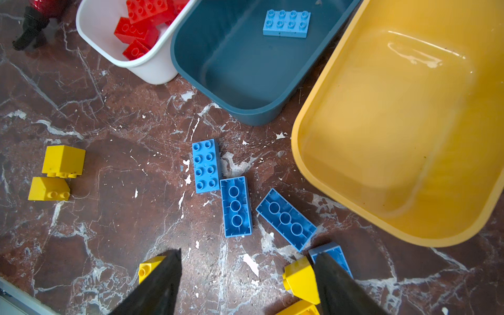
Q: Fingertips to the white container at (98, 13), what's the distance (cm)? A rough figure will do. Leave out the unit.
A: 39
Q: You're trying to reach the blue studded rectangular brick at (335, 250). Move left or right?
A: right
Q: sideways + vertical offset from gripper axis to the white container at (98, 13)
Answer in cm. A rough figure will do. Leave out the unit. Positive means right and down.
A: -22, -15
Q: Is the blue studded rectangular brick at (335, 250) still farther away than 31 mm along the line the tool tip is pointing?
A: Yes
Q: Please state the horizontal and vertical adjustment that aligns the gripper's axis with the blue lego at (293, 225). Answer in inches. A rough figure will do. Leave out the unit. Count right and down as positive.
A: 2, 3
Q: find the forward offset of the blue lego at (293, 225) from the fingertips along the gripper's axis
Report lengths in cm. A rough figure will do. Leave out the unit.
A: 9
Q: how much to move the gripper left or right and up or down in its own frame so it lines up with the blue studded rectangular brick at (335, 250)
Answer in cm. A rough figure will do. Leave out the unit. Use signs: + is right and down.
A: 10, 8
